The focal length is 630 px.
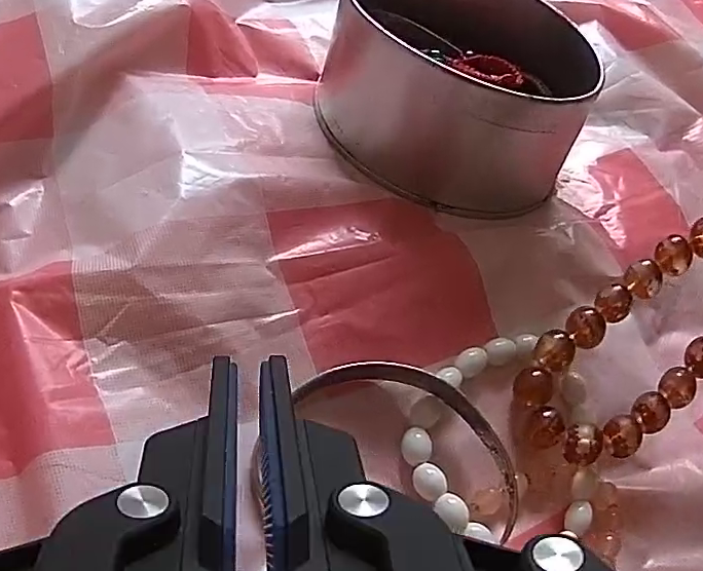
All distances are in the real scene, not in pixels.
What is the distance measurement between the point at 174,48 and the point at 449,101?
99mm

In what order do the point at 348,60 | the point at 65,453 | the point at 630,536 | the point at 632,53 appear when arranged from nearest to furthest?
the point at 65,453 → the point at 630,536 → the point at 348,60 → the point at 632,53

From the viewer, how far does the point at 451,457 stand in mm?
163

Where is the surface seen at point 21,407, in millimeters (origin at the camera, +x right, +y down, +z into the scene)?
(-73, 29, 127)

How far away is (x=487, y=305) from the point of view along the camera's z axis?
18.5cm

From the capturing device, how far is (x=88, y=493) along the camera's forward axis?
4.66 inches

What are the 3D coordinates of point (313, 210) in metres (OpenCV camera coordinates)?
(-0.011, -0.022, 0.183)

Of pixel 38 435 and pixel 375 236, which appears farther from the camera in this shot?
pixel 375 236

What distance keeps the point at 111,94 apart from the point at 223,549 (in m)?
0.158

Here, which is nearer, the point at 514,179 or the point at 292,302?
the point at 292,302

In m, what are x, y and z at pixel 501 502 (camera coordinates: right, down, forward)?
(0.041, 0.058, 0.160)

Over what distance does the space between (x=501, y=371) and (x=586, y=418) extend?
0.032 meters

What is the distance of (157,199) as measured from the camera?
16.5cm

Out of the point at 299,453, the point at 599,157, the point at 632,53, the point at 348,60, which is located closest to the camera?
the point at 299,453

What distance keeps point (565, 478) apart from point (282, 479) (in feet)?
0.358

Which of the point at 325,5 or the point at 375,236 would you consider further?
the point at 325,5

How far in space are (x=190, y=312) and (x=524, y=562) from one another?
0.105 metres

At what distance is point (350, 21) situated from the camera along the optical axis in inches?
7.34

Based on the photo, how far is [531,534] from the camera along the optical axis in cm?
15.8

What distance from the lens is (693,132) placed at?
26.4cm

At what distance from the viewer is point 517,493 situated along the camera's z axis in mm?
162

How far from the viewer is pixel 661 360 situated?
0.196m

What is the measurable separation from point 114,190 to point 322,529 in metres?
0.120
